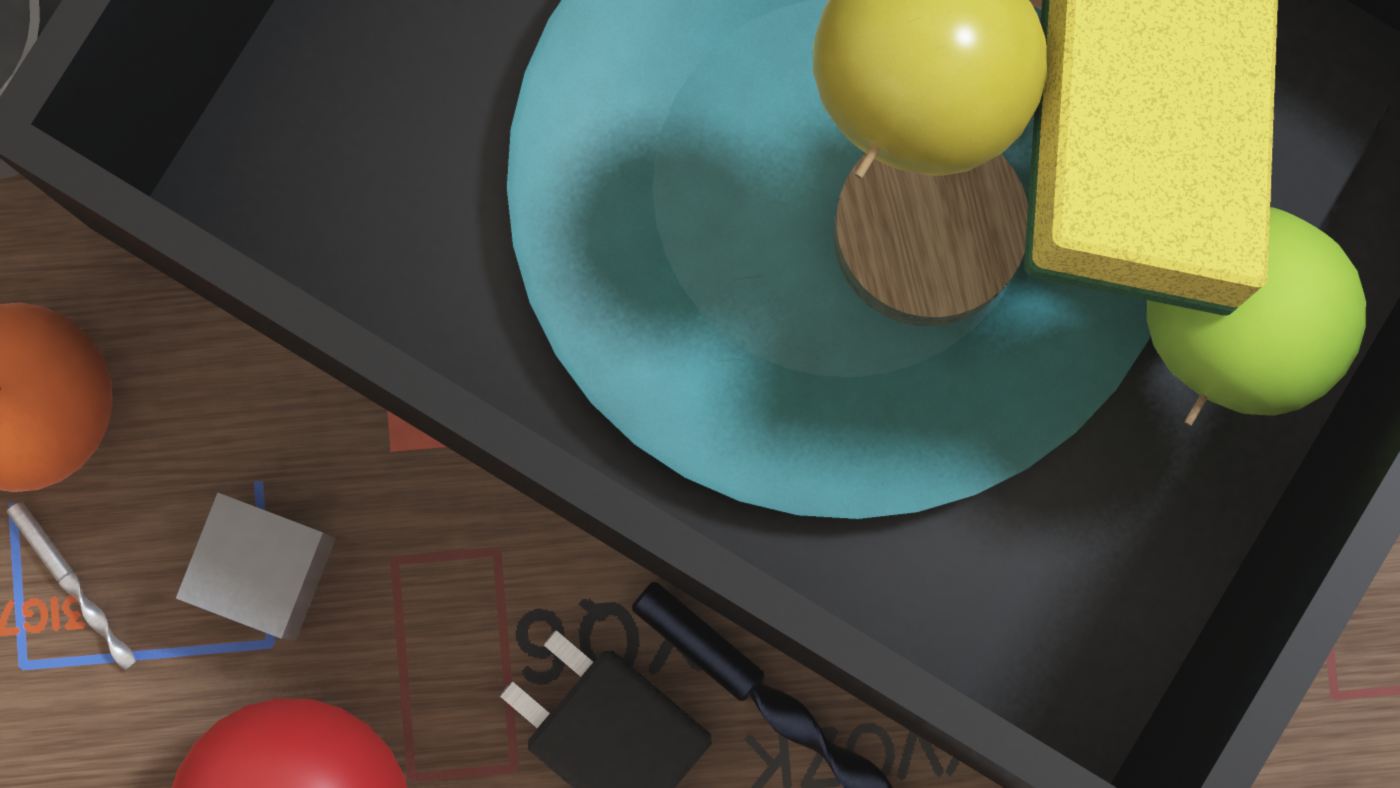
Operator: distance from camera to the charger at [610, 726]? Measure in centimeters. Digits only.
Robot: 99.4
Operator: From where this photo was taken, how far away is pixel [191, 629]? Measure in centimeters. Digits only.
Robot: 102.1
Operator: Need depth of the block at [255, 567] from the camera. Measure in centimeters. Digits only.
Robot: 98.6
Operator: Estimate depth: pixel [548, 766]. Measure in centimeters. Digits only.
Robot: 99.5
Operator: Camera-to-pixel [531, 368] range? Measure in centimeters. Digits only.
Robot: 102.7
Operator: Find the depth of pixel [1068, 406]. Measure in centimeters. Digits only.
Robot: 100.9
